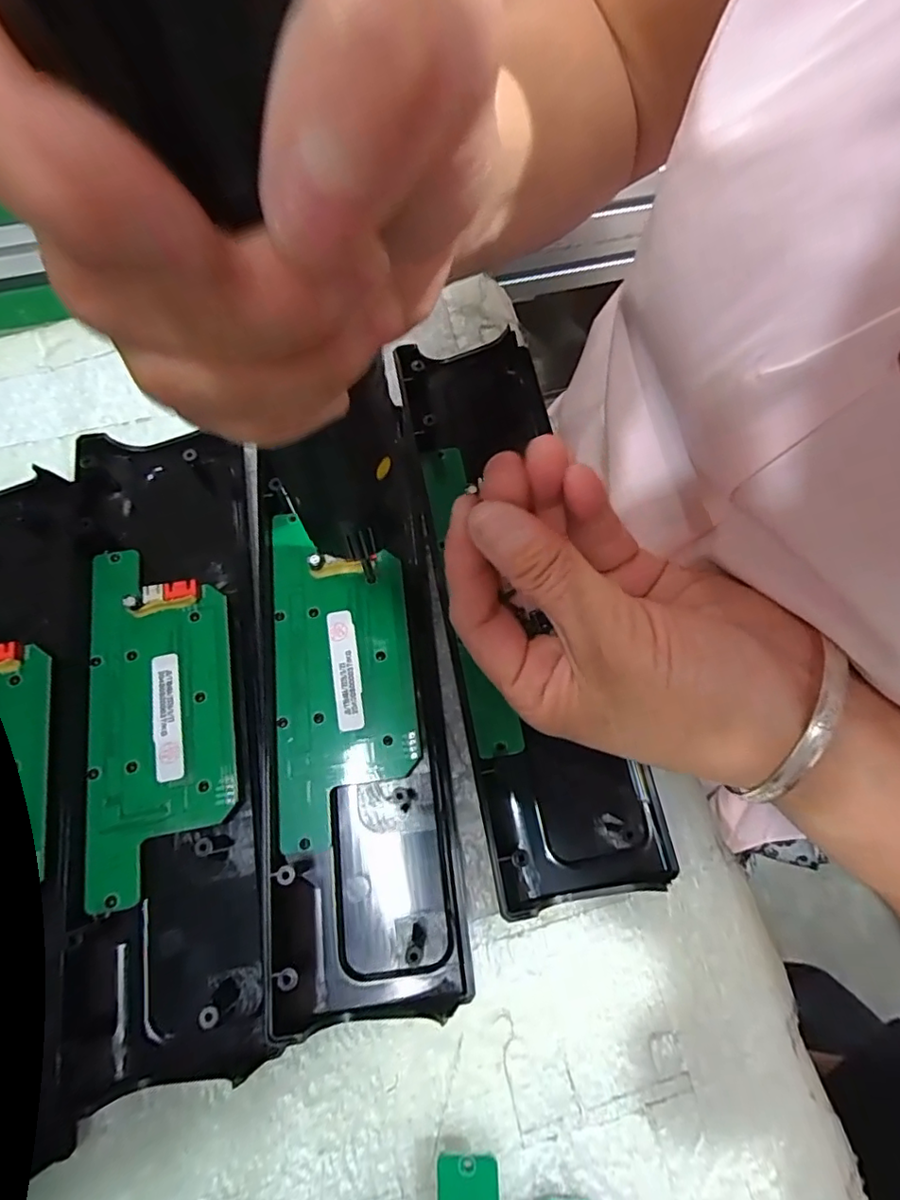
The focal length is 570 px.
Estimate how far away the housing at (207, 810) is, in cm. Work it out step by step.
Opposite edges: (169, 440), (169, 1082)
Physical size ≈ 25.6 cm
Apparent size = 1082 − 440 = 642 px
Depth = focal length × physical size ÷ apparent size = 570 × 25.6 ÷ 642 = 22.7 cm
